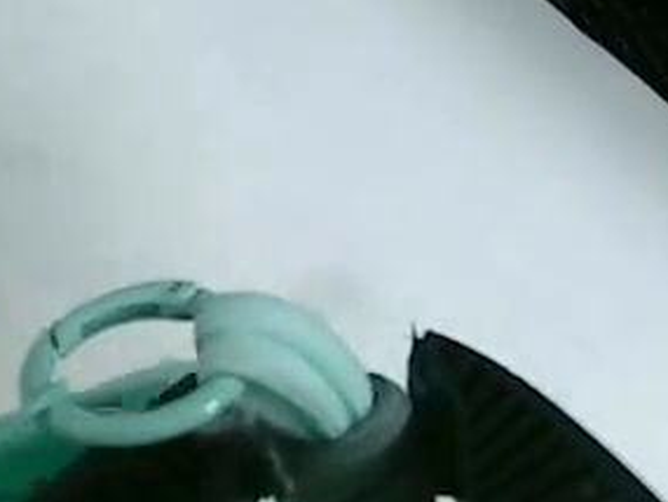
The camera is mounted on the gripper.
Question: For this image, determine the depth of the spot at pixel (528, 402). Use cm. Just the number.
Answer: 12.2

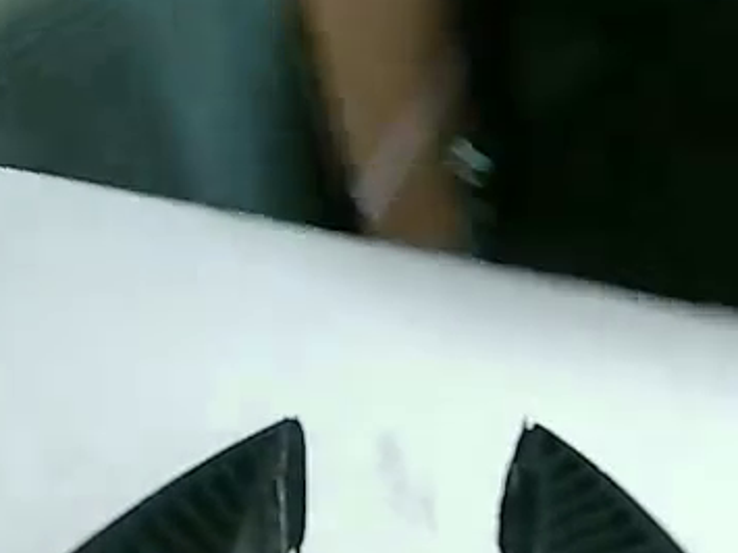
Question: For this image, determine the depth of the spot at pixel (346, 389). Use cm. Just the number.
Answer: 51.4

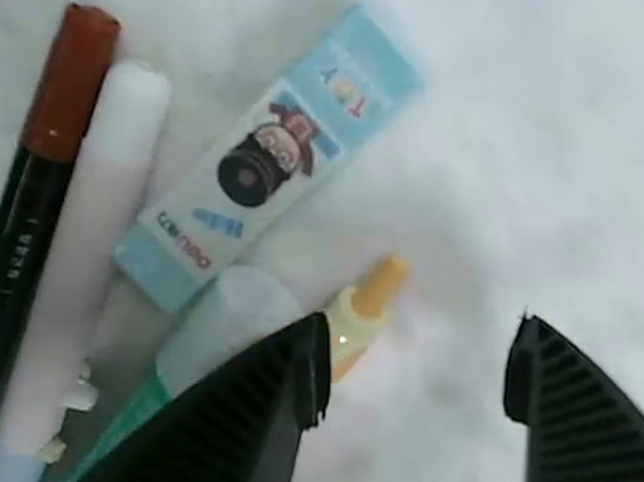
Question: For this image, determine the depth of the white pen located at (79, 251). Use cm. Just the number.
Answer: 14.6

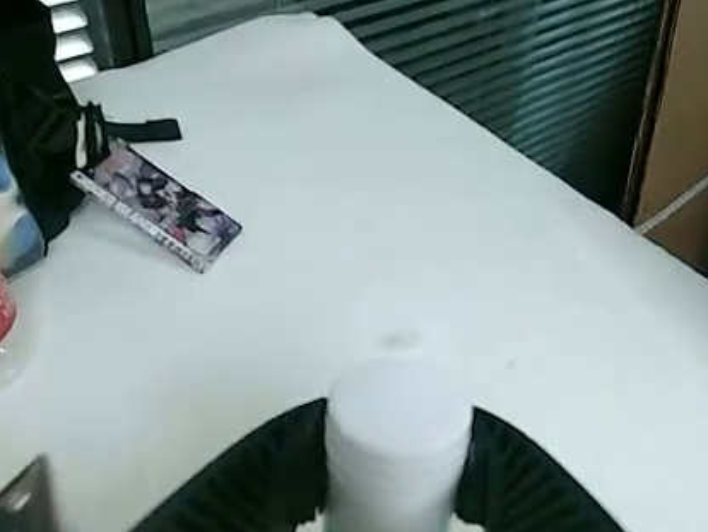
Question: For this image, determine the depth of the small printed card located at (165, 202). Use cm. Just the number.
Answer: 52.6

